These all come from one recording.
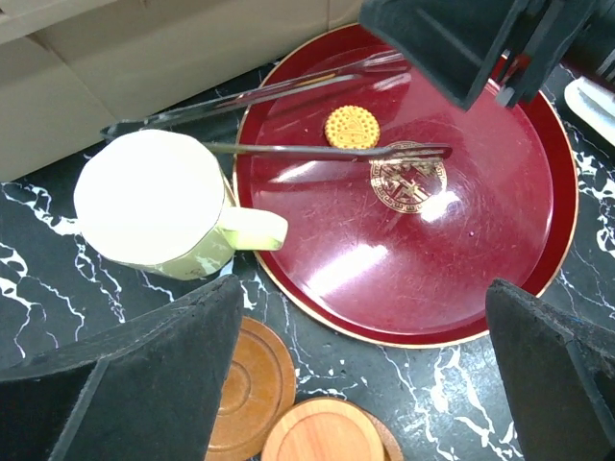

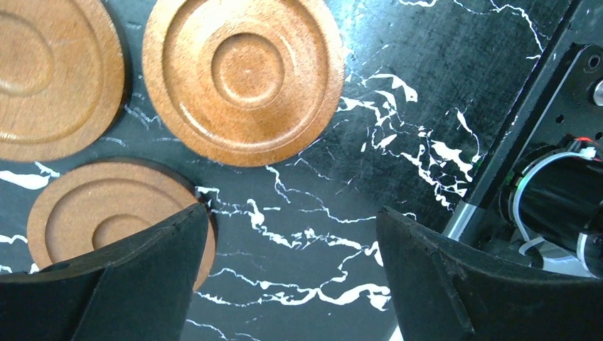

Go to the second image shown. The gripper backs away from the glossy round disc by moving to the right.
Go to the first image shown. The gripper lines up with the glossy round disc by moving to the right.
